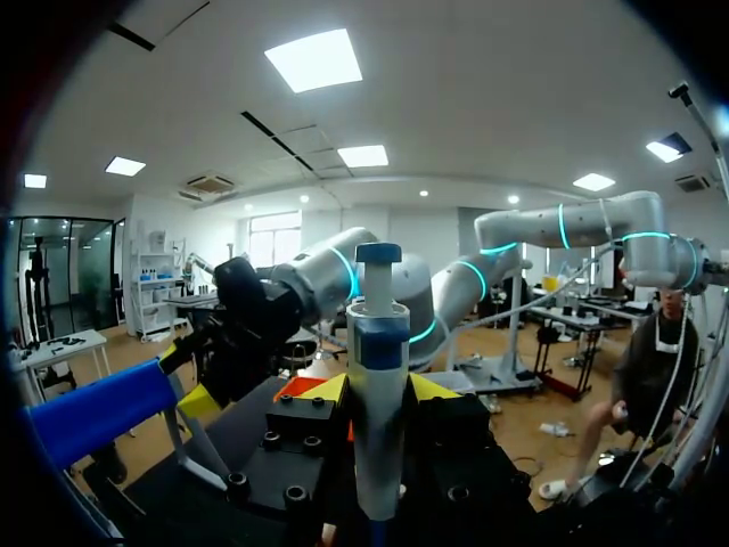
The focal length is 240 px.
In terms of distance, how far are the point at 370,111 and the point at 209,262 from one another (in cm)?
477.5

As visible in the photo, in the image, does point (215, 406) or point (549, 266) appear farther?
point (549, 266)

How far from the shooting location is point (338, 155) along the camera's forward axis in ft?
9.38

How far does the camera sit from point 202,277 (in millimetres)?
3182

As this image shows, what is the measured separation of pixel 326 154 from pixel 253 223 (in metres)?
3.74

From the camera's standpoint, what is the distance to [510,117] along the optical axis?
5.480 ft

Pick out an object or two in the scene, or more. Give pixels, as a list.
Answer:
- pipette (377,366)

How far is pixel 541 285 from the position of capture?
14.887 feet

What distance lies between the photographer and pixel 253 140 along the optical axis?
2155mm

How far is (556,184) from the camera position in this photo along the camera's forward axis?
300.5 centimetres

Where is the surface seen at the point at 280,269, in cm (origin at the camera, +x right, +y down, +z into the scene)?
(-12.2, -2.0, 29.5)

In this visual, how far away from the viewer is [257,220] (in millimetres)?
5532

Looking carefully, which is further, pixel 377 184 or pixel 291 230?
pixel 291 230

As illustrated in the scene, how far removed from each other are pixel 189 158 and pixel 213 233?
9.680ft

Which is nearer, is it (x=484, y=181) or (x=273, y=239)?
(x=484, y=181)

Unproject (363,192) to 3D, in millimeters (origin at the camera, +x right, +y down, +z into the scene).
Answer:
(-221, -1725, 4260)

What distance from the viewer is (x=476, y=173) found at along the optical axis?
10.826ft

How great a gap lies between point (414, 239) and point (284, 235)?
121.71 inches
